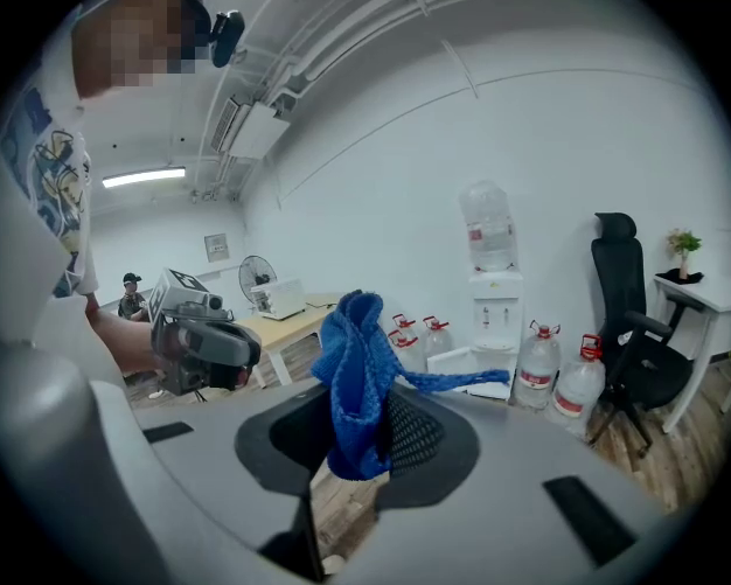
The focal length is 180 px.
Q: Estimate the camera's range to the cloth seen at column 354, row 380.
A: 9.0 centimeters
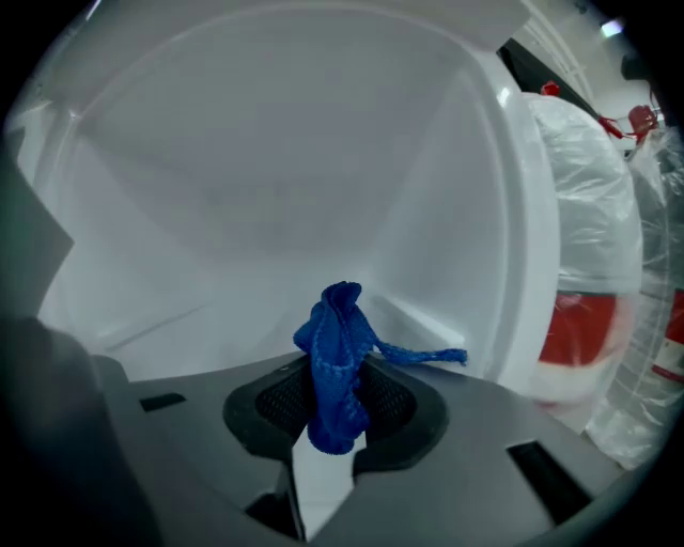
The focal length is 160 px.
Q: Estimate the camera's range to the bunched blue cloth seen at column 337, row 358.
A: 8.7 centimeters
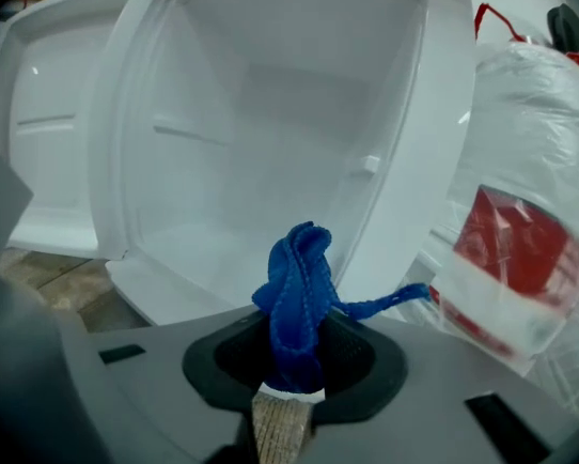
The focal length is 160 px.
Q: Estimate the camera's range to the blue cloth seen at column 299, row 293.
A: 9.3 centimeters
